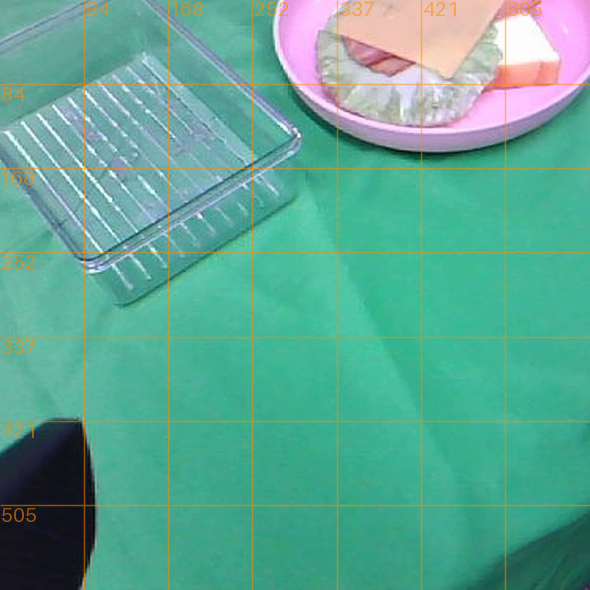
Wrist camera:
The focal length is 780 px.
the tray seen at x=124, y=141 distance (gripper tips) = 407 mm.
